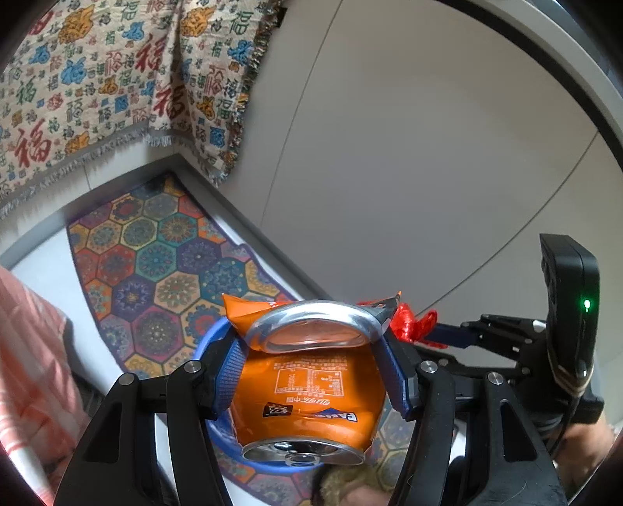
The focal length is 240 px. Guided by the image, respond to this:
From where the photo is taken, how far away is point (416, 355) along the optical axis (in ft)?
0.270

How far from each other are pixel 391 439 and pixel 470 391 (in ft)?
1.969

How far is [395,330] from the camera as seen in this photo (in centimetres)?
18.0

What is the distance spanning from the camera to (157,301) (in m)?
0.500

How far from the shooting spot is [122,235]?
1.830ft

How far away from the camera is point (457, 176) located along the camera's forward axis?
10.82 inches

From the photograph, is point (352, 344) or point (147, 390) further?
point (352, 344)

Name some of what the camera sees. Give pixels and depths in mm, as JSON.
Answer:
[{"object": "crushed orange aluminium can", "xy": [307, 393], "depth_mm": 83}]

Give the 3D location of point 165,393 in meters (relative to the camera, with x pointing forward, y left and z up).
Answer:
(0.064, 0.051, -0.047)

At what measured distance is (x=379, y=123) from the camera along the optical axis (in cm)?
30.6

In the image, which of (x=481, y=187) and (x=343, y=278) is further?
(x=343, y=278)

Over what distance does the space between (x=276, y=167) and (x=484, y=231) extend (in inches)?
15.96

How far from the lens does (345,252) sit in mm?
474

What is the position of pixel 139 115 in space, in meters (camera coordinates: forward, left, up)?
(0.461, 0.482, 0.407)

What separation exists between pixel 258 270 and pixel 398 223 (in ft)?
1.375

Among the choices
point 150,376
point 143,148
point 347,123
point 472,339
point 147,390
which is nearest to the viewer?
point 147,390

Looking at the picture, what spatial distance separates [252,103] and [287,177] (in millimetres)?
183

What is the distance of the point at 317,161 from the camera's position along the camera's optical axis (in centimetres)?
40.9
